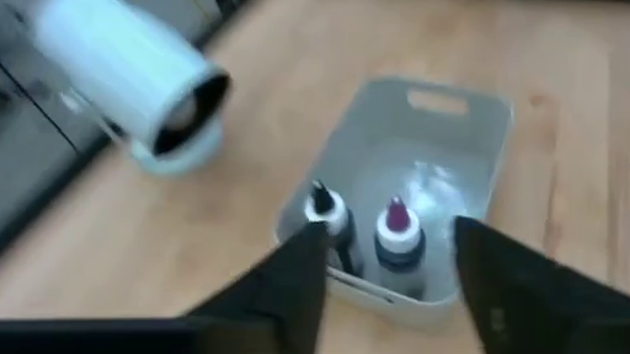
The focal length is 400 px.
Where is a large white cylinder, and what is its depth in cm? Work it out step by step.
Location: (133, 63)
Edge pixels: (97, 110), (168, 25)
Apparent size = sqrt((168 - 97)^2 + (110 - 25)^2) = 111 px
Actual size: about 10.2 cm
Distance from the camera = focal length * actual size / apparent size = 400 * 10.2 / 111 = 36.8 cm
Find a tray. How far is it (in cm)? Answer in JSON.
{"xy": [448, 129], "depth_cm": 39.5}
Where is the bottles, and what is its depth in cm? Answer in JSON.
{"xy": [400, 251], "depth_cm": 25.1}
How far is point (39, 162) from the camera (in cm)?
170.8
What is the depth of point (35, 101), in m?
2.024
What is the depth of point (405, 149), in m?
0.419
